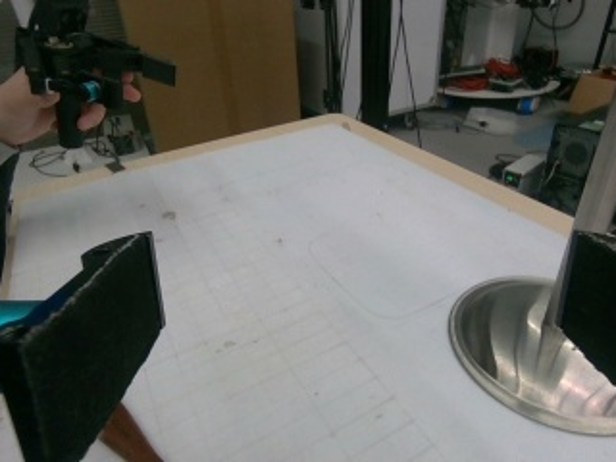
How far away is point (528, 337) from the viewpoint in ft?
1.000

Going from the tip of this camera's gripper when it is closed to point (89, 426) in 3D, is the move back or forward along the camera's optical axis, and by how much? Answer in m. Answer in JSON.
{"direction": "back", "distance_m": 0.050}

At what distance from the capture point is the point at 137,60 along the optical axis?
433 millimetres

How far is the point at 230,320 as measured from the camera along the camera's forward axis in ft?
1.156

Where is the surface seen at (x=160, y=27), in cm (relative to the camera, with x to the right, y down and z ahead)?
(-60.0, -82.9, 170.5)

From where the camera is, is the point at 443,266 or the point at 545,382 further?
the point at 443,266

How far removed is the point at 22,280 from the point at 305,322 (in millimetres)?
297

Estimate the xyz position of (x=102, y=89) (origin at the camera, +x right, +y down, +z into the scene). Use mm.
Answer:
(-183, -126, 374)

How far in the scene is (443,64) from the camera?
292.5 cm

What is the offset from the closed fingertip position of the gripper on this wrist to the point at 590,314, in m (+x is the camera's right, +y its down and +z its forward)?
(0.043, 0.009, -0.034)

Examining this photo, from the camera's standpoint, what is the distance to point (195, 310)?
0.365 meters

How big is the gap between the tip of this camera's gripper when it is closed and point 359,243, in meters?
0.328

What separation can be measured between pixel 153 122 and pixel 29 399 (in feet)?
6.609

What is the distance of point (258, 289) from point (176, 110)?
67.39 inches

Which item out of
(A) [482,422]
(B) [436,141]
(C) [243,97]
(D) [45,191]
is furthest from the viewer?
(B) [436,141]

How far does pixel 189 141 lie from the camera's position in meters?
1.981

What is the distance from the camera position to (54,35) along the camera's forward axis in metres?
0.397

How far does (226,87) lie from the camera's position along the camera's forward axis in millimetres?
1923

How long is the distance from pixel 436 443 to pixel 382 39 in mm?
1421

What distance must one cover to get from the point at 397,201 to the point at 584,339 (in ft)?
1.420

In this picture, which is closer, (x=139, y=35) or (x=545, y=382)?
(x=545, y=382)

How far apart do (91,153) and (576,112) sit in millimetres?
2742

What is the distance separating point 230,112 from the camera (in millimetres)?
1982

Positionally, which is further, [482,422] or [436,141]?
[436,141]

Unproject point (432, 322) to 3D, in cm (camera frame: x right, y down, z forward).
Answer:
(10.0, 7.3, 33.4)

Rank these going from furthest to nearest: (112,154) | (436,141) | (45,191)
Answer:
(436,141)
(112,154)
(45,191)

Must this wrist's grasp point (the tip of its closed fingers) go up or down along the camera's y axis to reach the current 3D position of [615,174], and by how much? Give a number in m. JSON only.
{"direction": "up", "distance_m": 0.038}
